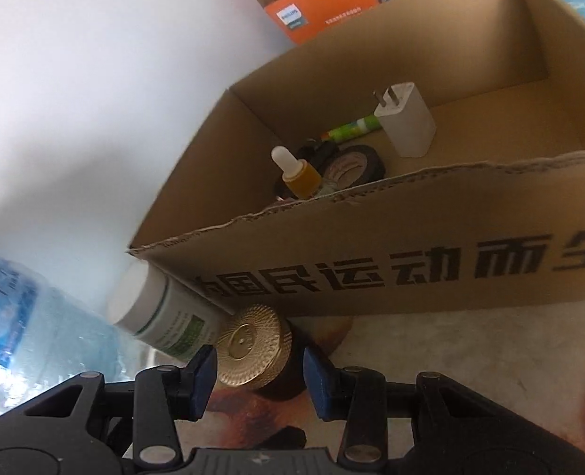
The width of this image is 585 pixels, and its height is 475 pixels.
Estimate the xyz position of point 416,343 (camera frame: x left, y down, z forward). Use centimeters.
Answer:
(-7.1, 5.8, 18.4)

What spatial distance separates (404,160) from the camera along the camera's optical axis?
0.910ft

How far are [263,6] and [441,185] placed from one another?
53.80 inches

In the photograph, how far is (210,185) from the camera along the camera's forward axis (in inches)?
11.77

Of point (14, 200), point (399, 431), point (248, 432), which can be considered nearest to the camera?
point (399, 431)

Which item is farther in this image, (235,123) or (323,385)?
(235,123)

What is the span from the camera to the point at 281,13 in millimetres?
1140

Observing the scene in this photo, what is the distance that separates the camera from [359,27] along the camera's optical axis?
0.829 feet

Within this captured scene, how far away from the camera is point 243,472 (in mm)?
48

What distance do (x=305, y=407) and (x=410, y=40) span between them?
0.287m

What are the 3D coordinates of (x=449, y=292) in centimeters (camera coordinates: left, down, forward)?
(-7.8, 2.6, 16.2)

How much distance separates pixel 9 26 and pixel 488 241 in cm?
104.7

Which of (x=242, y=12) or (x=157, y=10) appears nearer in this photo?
(x=157, y=10)

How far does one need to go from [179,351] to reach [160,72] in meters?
0.932

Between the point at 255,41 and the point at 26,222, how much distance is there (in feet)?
3.368

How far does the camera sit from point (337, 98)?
1.044 ft

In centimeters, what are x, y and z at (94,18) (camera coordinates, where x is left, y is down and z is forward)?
(53.2, -64.1, 73.4)

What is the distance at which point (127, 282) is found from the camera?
21.6 cm

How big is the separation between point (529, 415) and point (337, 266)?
4.80 inches

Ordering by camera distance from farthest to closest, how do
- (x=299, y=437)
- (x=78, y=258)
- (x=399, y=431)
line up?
(x=78, y=258)
(x=299, y=437)
(x=399, y=431)

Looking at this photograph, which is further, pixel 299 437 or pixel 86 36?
pixel 86 36

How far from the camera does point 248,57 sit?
3.807ft

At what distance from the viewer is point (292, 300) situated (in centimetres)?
22.3
